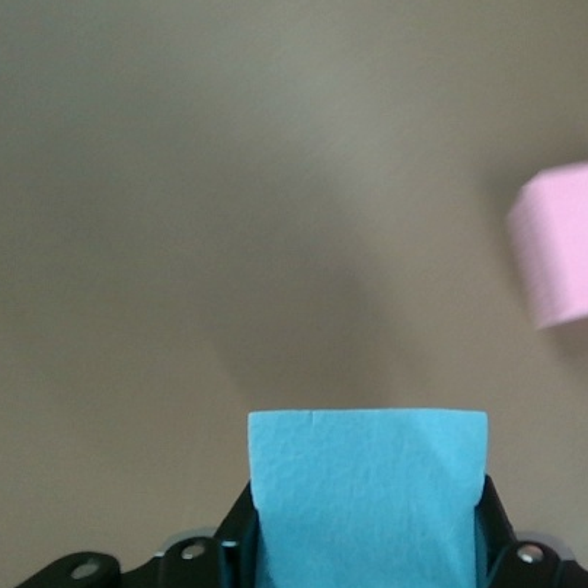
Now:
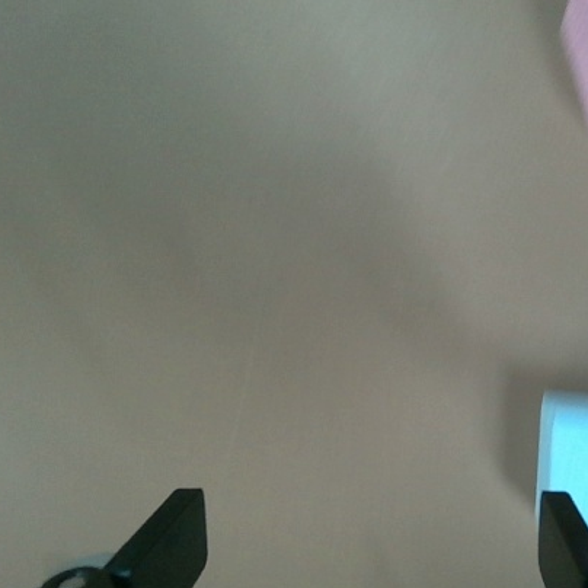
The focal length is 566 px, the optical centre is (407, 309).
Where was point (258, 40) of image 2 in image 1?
[206, 202]
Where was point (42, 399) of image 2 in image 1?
out of view
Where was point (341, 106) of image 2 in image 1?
[288, 277]
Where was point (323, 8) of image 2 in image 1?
[274, 174]
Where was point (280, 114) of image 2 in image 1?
[225, 280]
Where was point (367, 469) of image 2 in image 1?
out of view
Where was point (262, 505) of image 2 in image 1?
out of view
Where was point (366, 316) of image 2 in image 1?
hidden
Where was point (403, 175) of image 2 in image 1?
[350, 352]
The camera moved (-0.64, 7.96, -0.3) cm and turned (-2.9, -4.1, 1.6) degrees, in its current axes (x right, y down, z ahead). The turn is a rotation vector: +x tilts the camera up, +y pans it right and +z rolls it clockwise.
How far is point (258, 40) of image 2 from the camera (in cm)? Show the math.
In image 1: (206, 202)
Lens distortion: small
With the camera's turn undone = (206, 202) rotated by (2.9, 4.1, -1.6) degrees = (245, 180)
Disparity in y = 180 - 40 = 140 px
Pixels from centre = 180 - 309 = -129 px
Depth = (focal length * move down - pixels from centre * move ahead) / disparity = (566 * 7.96 - (-129) * (-0.3)) / 140 = (4505.36 - 38.7) / 140 = 4466.66 / 140 = 31.9 cm
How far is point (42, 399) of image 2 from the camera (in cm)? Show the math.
In image 1: out of view, so can't triangulate
Depth by eye ~ 32.8 cm
